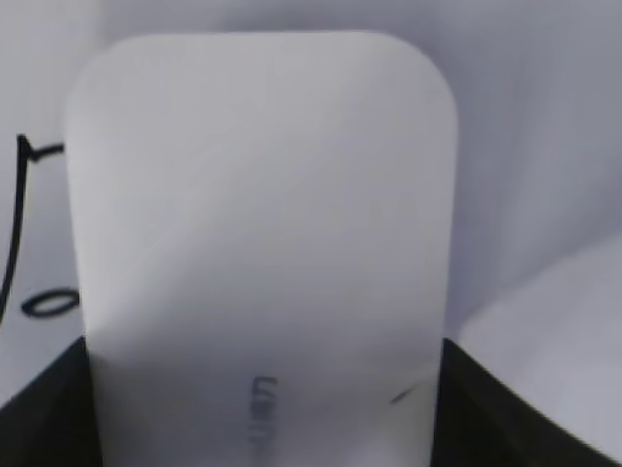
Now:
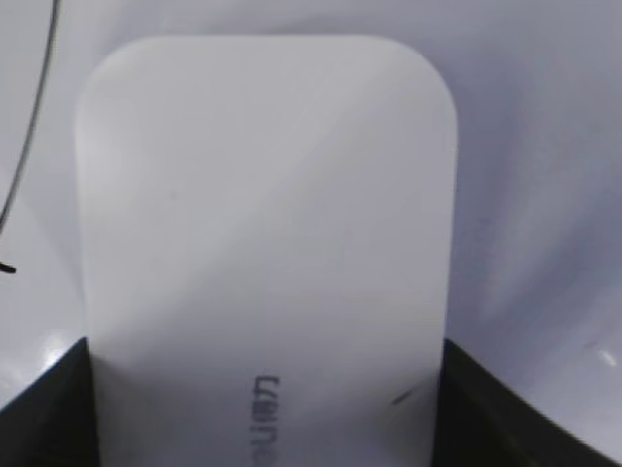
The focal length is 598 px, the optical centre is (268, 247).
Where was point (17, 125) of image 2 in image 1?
out of view
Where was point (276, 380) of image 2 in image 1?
moved
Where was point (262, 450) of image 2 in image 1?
moved
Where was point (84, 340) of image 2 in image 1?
on the gripper
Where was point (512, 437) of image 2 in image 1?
on the gripper
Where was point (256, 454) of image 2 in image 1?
moved
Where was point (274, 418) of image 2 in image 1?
moved
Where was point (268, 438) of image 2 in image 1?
moved
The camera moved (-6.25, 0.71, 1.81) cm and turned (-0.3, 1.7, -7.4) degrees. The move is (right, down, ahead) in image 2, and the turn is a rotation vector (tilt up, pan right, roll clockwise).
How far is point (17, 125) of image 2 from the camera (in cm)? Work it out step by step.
Same point in image 1: out of view, so can't triangulate
Depth ≈ 13.2 cm
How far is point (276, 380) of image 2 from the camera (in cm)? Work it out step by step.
Same point in image 1: it moved, so can't triangulate
Depth ≈ 10.0 cm
